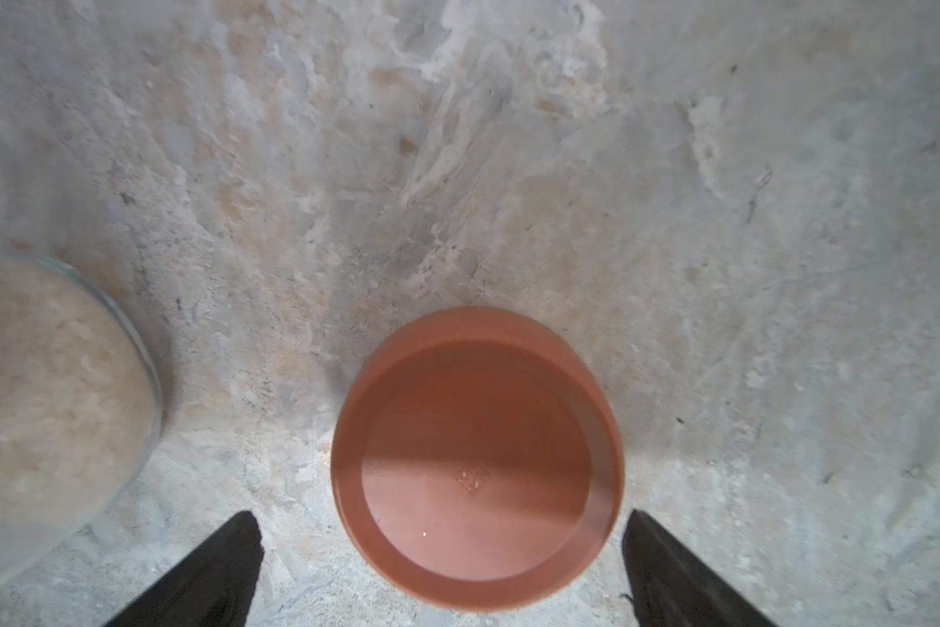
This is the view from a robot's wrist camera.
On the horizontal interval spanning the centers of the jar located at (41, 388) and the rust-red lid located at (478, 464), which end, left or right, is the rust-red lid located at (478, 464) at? right
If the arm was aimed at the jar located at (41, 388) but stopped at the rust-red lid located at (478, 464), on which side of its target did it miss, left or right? right
